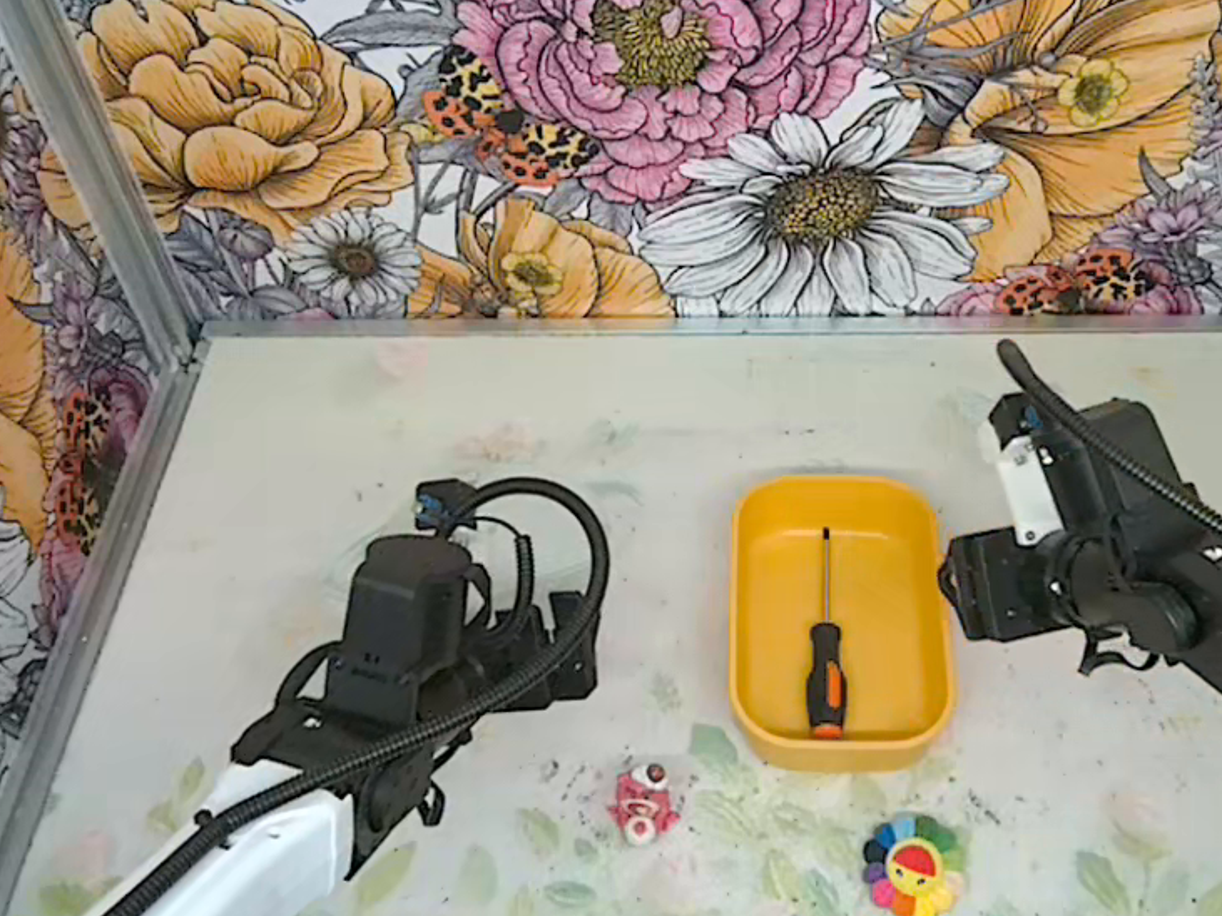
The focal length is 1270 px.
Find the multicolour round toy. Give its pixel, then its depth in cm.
(913, 863), 88.0 cm
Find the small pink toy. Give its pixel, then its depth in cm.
(644, 809), 88.0 cm
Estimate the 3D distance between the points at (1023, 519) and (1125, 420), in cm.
12.6
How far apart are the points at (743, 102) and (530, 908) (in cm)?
66.5
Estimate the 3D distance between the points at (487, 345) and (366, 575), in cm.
61.5
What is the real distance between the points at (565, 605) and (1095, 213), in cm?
66.9
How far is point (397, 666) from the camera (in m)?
0.659
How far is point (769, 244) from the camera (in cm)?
120.8
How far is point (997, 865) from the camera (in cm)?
90.7
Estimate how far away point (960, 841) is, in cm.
90.3
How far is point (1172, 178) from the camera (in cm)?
115.7
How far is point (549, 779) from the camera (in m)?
0.942
